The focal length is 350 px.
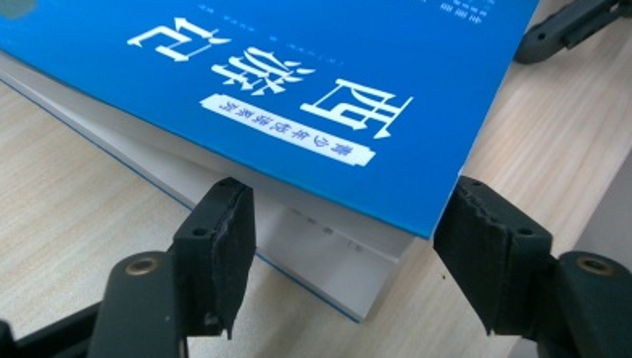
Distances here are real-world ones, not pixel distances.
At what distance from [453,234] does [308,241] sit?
0.06 m

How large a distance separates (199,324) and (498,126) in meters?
0.16

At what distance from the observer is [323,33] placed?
4.71 inches

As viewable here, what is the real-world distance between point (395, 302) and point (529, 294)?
0.07 metres

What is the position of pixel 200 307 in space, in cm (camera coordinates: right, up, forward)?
(-2.3, -2.6, 7.0)

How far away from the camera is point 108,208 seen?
140 millimetres

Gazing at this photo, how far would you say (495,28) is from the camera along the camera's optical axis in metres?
0.13

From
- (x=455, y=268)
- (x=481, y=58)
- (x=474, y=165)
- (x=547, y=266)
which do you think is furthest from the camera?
(x=474, y=165)

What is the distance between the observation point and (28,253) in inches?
5.12

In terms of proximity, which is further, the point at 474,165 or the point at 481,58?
the point at 474,165

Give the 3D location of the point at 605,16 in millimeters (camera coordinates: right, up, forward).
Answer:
(133, 75, 160)

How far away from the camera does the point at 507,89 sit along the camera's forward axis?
0.585ft

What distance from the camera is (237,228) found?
3.28 inches

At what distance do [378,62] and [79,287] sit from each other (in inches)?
5.17

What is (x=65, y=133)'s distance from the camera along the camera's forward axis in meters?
0.15

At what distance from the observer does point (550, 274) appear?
0.214 feet

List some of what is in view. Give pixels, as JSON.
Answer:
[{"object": "book", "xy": [294, 79]}]

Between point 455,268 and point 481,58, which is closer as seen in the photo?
point 455,268
